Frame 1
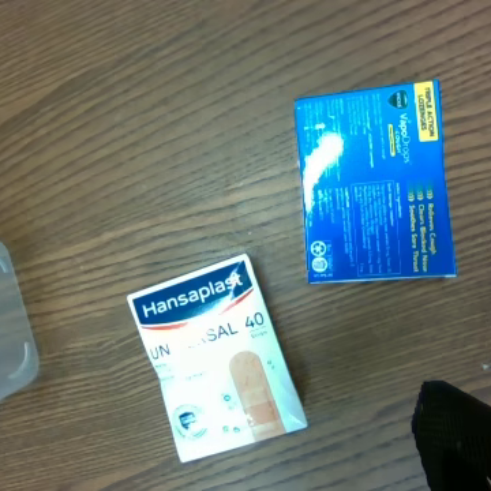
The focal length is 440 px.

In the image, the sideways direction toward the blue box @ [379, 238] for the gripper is right.
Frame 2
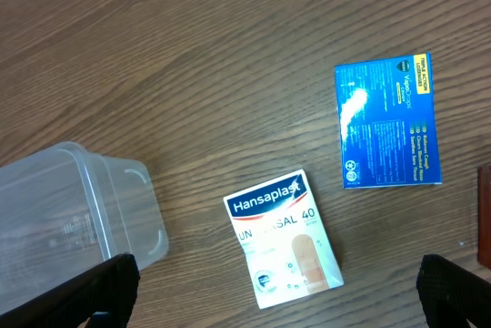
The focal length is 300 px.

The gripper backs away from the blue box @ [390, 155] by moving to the left.
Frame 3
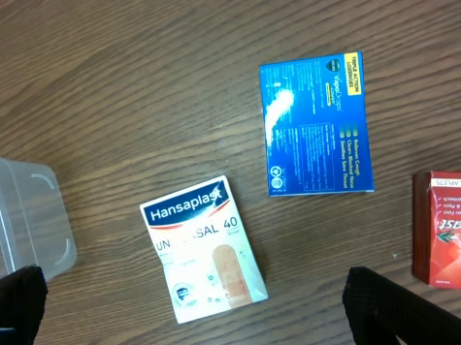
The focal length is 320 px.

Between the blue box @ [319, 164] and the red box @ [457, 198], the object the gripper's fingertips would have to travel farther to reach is the red box.
